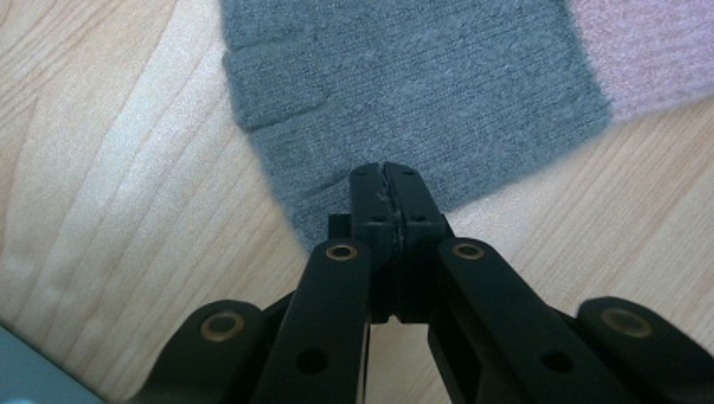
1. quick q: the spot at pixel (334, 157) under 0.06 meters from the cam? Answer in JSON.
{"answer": false}
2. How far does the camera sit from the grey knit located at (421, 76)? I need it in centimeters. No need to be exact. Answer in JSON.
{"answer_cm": 11}
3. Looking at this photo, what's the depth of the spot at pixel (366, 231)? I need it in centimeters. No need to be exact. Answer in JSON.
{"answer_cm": 8}
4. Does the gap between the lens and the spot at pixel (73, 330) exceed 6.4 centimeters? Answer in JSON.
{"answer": true}
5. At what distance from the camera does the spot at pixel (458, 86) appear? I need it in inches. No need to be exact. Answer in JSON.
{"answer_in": 5}
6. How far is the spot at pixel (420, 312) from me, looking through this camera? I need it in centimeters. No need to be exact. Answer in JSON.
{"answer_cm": 9}
